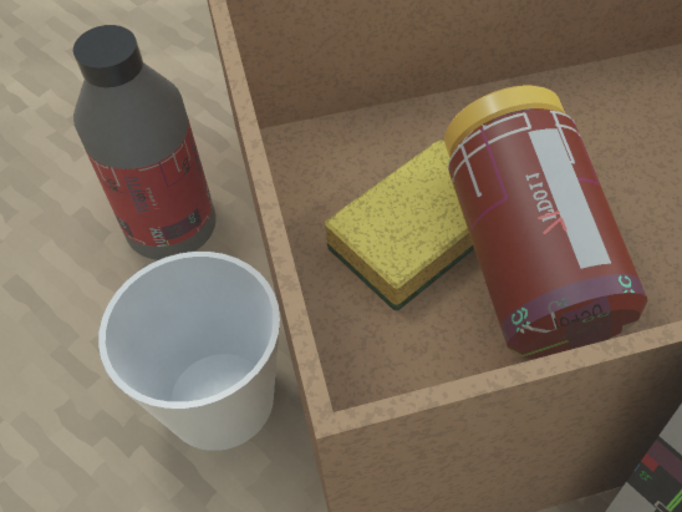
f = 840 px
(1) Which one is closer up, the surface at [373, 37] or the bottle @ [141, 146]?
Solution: the bottle @ [141, 146]
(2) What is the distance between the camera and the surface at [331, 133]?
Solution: Its depth is about 565 mm.
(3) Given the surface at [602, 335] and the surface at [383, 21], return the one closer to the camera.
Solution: I'd say the surface at [602, 335].
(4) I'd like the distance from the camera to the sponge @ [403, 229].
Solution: It's roughly 484 mm from the lens.
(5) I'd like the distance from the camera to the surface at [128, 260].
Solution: 519 mm or so.
